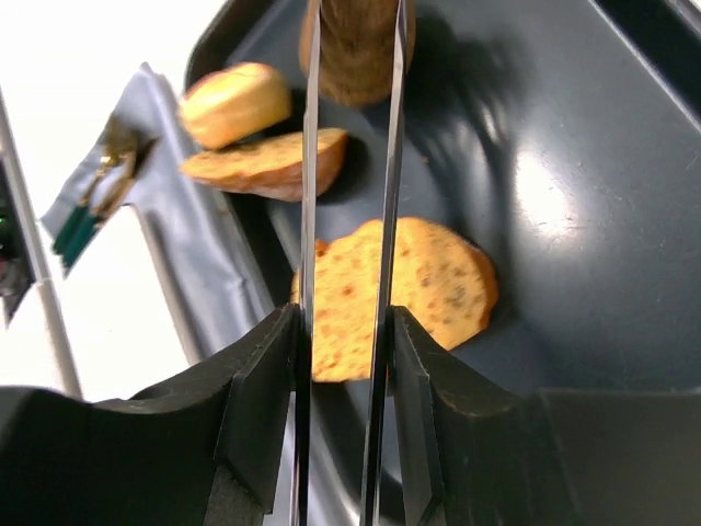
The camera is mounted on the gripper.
left or right: which way should the bread slice at (x=239, y=101) move to be centred horizontally in the shot?
Answer:
right
Horizontal position check: is the round slice at (x=444, y=282) right or left of the bread slice at (x=239, y=101) in the image?
Answer:
right
Is the bread slice at (x=239, y=101) narrower than a width of 0.02 m? Reply YES or NO.
Answer:
NO
